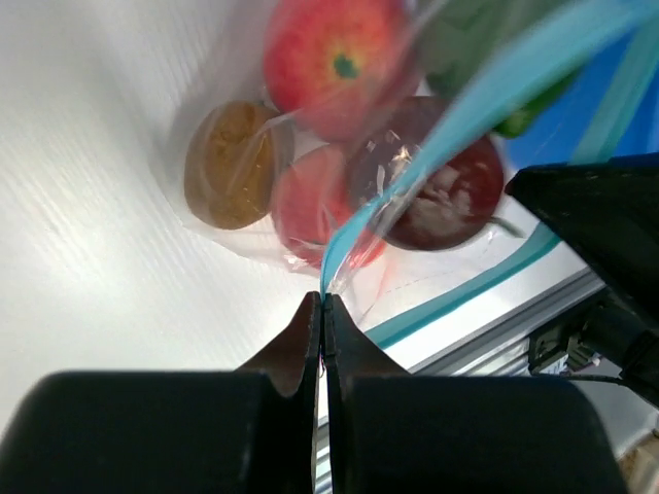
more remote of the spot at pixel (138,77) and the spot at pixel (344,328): the spot at pixel (138,77)
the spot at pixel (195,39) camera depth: 214 millimeters
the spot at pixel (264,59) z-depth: 229 millimeters
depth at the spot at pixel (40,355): 245 millimeters
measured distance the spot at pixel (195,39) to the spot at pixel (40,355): 210 millimeters
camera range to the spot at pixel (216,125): 223 millimeters
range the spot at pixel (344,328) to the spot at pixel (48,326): 222 millimeters
